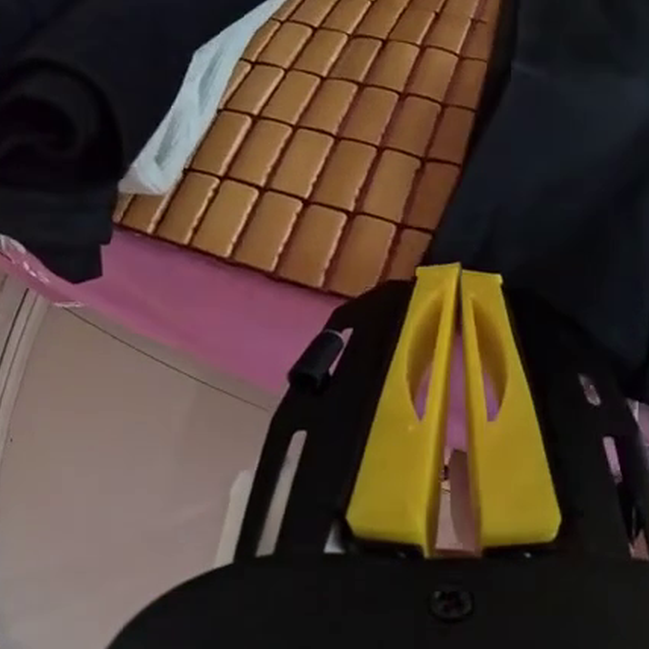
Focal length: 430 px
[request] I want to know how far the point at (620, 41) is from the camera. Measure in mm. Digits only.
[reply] 172
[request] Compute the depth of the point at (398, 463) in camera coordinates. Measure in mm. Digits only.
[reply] 73
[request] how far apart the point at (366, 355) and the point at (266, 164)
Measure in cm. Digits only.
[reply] 15.5
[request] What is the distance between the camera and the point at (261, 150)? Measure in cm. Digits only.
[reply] 21.7
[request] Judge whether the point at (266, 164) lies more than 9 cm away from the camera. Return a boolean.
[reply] True
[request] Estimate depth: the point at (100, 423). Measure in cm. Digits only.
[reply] 97.2
